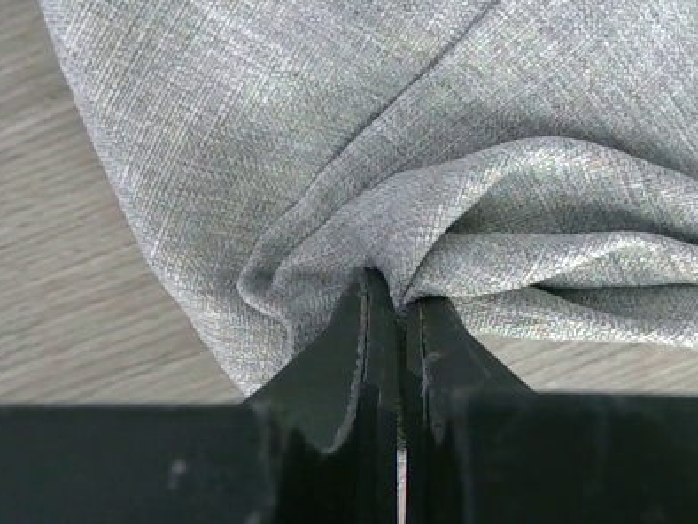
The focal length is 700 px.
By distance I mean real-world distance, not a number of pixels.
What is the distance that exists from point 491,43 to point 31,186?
0.337 ft

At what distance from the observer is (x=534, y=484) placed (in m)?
0.032

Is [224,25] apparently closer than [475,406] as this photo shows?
No

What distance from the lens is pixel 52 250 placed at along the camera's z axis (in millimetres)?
161

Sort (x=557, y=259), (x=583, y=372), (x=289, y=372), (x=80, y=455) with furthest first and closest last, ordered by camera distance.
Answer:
1. (x=583, y=372)
2. (x=557, y=259)
3. (x=289, y=372)
4. (x=80, y=455)

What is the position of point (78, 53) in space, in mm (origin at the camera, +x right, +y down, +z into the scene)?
(-52, -40, 136)

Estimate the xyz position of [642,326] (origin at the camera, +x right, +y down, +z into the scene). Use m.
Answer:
(0.063, 0.014, 0.146)

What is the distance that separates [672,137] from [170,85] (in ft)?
0.357

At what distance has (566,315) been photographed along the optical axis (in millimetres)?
146

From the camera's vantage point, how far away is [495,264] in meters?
0.136

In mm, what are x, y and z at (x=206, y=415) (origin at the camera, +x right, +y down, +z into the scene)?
(-7, 7, 35)

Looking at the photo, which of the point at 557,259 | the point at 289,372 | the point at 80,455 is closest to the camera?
the point at 80,455

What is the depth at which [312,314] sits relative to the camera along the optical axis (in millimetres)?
151

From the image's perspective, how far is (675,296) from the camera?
0.482ft

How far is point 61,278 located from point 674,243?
0.135 meters

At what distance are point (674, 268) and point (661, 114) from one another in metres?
0.034

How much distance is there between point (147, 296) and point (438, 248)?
71 millimetres

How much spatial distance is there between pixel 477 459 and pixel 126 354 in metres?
0.152

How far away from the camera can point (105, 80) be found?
0.139 meters

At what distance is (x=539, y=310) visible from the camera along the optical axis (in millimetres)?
145

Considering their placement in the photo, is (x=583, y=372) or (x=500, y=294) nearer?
(x=500, y=294)

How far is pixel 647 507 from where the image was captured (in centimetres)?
3.1
